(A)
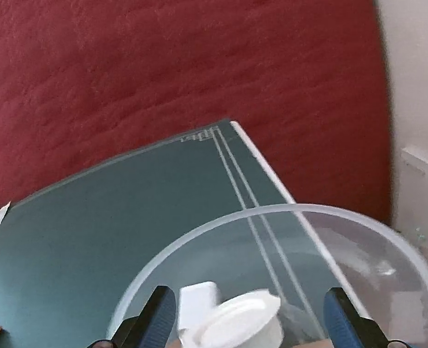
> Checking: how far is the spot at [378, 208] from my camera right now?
82.1 cm
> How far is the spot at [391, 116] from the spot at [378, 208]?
30.7 cm
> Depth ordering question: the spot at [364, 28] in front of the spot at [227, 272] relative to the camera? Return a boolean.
false
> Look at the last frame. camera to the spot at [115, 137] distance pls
68.0 cm
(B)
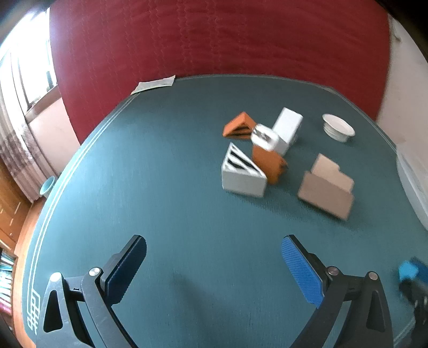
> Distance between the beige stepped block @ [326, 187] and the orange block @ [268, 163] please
6.7 cm
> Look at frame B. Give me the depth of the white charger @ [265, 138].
17.1 cm
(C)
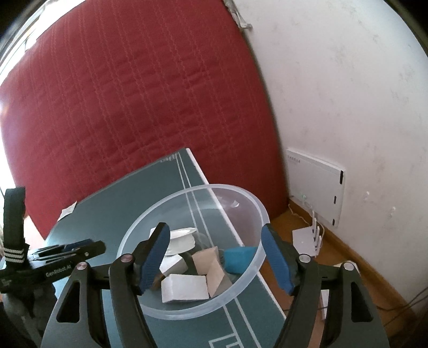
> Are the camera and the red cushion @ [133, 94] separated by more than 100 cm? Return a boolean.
false
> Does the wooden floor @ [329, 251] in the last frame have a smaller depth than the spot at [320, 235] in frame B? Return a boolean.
false
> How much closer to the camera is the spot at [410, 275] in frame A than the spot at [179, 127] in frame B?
14.7 cm
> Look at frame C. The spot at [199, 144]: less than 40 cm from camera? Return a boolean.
false
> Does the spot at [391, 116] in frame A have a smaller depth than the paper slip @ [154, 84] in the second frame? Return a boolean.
false
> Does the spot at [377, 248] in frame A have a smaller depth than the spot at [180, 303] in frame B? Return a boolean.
false
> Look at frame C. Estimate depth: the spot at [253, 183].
89.3 cm
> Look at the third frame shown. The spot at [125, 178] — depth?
65.5 cm
